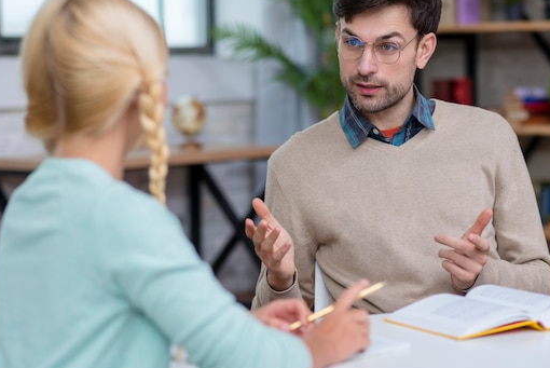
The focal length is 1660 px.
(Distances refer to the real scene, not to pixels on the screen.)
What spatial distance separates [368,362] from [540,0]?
501 centimetres

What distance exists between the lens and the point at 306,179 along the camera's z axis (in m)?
3.47

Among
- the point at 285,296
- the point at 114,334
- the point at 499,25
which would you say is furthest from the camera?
the point at 499,25

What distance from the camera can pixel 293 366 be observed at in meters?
2.08

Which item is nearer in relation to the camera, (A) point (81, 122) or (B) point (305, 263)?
(A) point (81, 122)

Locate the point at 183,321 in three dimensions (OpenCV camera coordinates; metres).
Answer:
(-0.10, 0.16, 1.91)

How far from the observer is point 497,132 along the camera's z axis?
3.52 meters

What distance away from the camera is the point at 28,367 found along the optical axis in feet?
6.65

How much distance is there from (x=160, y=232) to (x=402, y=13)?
166 cm

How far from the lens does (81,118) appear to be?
6.55ft

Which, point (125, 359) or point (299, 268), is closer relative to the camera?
point (125, 359)

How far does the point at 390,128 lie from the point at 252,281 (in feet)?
14.5

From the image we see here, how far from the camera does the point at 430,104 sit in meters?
3.58

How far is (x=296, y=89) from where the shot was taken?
24.8ft

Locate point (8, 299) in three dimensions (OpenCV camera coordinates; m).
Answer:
(-0.33, 0.14, 2.08)

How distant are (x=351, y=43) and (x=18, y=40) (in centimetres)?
354

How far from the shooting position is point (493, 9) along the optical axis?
7339 mm

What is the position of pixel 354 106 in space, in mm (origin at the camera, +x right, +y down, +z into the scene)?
(165, -162, 3469)

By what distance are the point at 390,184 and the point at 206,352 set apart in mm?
1508

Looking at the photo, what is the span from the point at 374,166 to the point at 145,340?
1510 mm

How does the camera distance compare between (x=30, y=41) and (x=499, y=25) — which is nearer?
(x=30, y=41)

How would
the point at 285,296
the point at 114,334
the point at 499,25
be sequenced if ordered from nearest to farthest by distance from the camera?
the point at 114,334, the point at 285,296, the point at 499,25

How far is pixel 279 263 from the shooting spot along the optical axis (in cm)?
301
